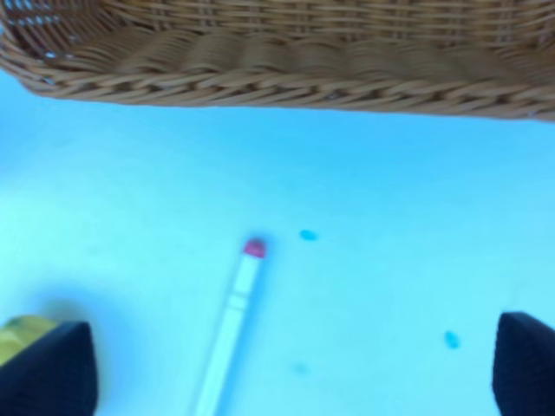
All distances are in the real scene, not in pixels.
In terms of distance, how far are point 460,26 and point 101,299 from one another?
0.252m

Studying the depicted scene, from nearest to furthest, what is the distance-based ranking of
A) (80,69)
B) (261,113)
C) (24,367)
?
1. (24,367)
2. (80,69)
3. (261,113)

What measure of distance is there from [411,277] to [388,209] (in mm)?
45

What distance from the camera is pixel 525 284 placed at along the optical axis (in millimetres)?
315

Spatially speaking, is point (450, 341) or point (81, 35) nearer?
point (81, 35)

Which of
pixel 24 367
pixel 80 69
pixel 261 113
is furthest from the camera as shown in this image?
pixel 261 113

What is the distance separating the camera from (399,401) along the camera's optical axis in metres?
0.331

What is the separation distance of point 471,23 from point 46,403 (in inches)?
10.19

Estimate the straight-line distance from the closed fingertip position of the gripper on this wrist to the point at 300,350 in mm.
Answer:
212

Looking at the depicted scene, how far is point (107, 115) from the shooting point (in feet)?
0.966

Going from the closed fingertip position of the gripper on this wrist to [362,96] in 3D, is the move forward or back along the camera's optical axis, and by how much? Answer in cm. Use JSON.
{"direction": "forward", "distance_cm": 9.3}

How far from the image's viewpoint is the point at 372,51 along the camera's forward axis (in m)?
0.255

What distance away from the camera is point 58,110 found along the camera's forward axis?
0.965ft

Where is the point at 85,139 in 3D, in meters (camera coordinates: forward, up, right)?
(0.297, 0.041, -0.109)

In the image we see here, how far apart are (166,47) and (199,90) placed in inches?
1.75

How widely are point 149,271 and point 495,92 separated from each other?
210 millimetres

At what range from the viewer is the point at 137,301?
12.45 inches

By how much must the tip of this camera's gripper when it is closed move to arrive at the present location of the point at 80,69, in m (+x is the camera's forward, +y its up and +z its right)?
(0.097, 0.089, -0.086)

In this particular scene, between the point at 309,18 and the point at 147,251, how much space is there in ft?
0.522

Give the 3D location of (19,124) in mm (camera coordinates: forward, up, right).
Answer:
(295, 49, -145)

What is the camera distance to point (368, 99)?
213 mm

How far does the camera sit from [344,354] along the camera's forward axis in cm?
32.5

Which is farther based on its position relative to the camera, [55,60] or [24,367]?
[55,60]

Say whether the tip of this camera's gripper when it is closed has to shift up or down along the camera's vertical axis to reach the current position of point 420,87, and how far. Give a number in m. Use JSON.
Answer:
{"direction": "up", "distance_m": 0.080}

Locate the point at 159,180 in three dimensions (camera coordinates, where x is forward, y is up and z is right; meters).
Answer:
(0.302, 0.018, -0.068)

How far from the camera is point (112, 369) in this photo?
326 millimetres

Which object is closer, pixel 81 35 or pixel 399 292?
pixel 81 35
